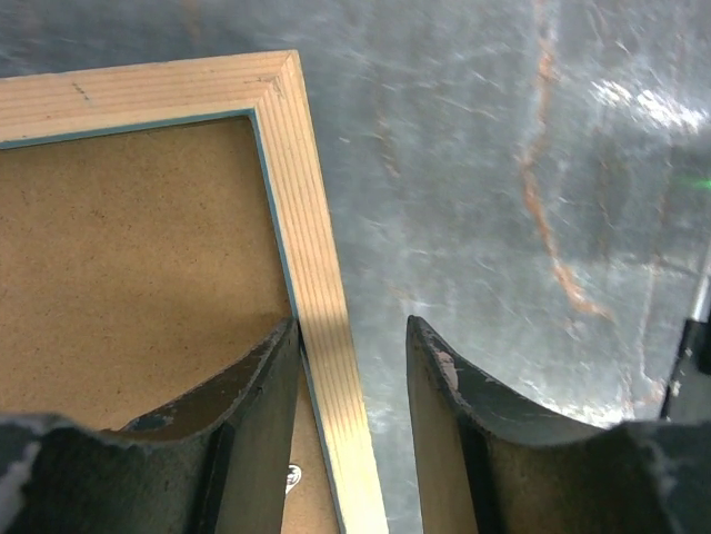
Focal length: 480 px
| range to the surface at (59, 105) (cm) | 12.1 |
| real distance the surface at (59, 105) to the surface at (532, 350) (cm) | 18.5 |
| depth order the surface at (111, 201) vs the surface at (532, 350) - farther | surface at (532, 350) |
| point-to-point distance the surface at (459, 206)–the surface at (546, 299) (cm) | 5.8 |
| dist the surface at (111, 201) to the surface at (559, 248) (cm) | 16.5 |
